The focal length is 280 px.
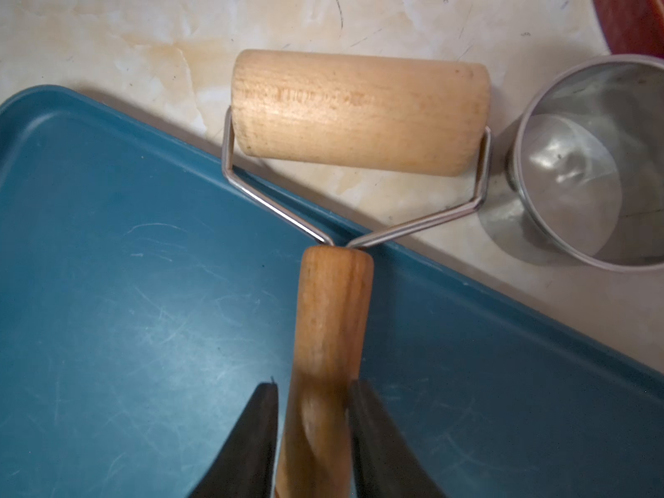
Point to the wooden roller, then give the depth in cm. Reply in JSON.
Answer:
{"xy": [359, 112], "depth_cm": 10.6}

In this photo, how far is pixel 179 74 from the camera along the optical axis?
0.14 m

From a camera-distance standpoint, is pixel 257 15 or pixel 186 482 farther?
pixel 257 15

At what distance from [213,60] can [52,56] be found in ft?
0.32

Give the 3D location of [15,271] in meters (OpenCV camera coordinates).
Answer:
(-0.167, 0.011, 0.133)

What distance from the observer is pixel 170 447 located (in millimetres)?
126

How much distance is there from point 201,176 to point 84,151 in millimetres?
69

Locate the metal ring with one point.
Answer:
(607, 164)

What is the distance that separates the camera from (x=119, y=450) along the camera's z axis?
126mm

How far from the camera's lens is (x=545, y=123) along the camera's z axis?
0.467 feet

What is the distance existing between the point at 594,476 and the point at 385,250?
0.12 meters

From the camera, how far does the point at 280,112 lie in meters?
0.11

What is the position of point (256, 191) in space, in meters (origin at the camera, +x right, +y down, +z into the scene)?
(-0.036, -0.025, 0.128)

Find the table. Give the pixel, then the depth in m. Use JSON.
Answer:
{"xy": [37, 43], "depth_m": 0.145}

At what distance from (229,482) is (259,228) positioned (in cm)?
9.5

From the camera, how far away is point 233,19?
146 mm

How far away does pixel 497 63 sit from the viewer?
5.69 inches

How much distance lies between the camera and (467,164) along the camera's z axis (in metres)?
0.12
